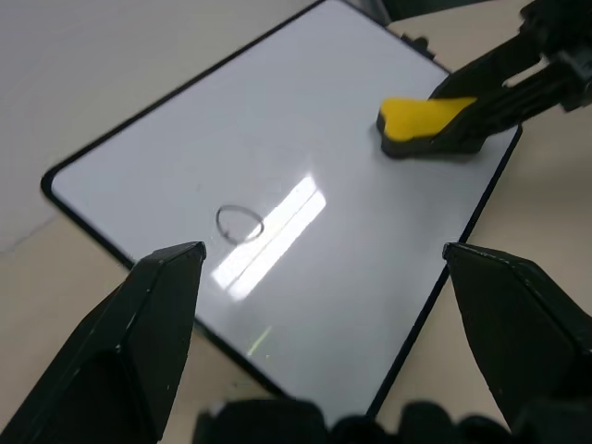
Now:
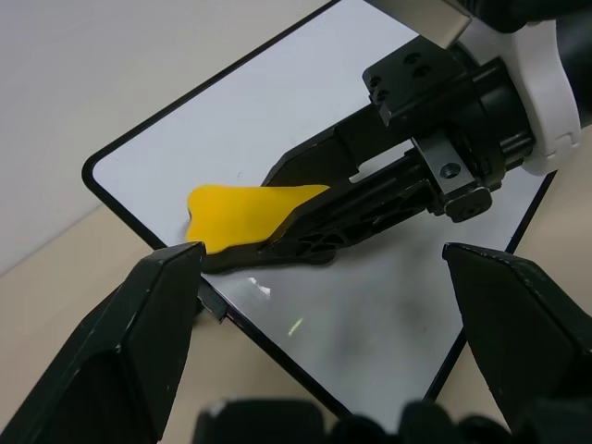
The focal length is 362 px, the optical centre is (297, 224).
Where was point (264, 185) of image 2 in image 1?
moved
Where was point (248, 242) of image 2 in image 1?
moved
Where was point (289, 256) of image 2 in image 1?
moved
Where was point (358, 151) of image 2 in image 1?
moved
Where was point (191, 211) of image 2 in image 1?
moved
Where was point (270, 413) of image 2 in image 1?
on the gripper
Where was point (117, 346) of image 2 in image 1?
on the gripper
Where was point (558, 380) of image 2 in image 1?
on the gripper
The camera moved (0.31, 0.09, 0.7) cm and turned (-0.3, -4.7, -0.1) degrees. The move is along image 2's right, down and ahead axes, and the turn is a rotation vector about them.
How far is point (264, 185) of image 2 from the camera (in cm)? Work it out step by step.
Match in image 1: it moved, so can't triangulate
Depth by eye ~ 14.8 cm
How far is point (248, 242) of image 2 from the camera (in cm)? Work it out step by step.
Match in image 1: it moved, so can't triangulate
Depth by eye ~ 13.6 cm
